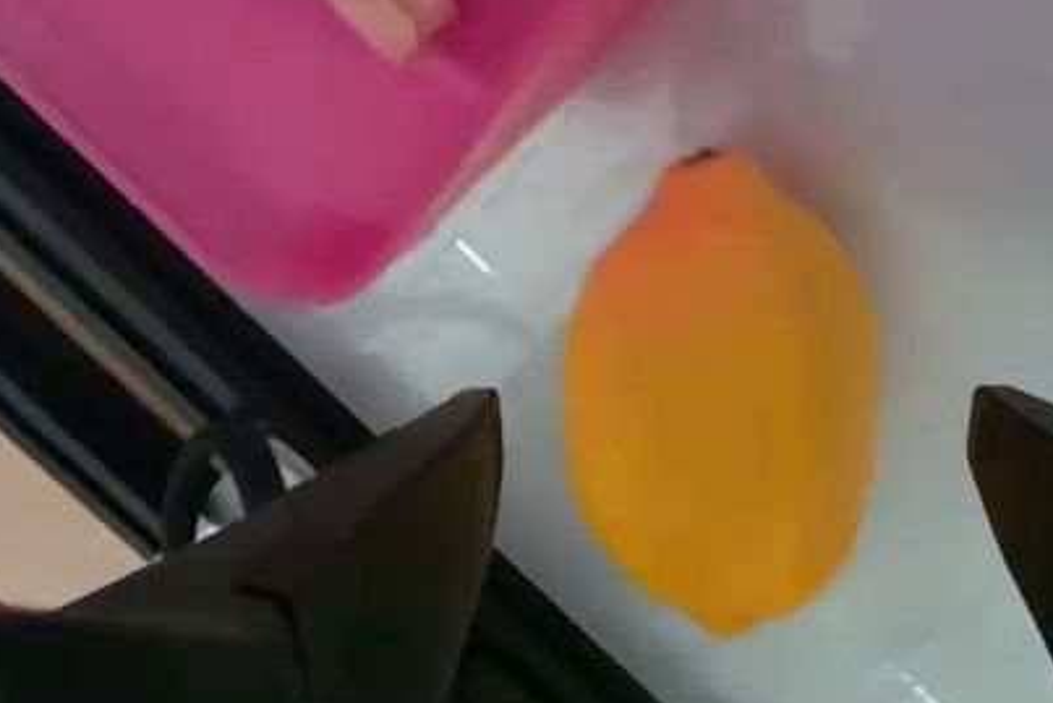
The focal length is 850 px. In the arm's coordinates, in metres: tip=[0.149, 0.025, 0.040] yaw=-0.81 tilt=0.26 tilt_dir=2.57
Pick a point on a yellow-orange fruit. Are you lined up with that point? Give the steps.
Yellow-orange fruit: at (722, 393)
Spot straight below the gripper: (740, 415)
Gap right in the picture ≈ -0.003 m
Gap up in the picture ≈ 0.003 m
Picture right, in the arm's axes = (cos(yaw), sin(yaw)) = (cos(-0.81), sin(-0.81)) = (0.689, -0.724)
Picture up, in the arm's axes = (-sin(yaw), cos(yaw)) = (0.724, 0.689)
Move = gap right × picture right + gap up × picture up = -0.003 × (0.689, -0.724) + 0.003 × (0.724, 0.689) = (0.000, 0.004) m
New position = tip + move = (0.149, 0.025) + (0.000, 0.004) = (0.149, 0.029) m
Distance to move = √(0.000² + 0.004²) = 0.004 m
Lined up (within 0.02 m)? 0.004 < 0.02, so yes
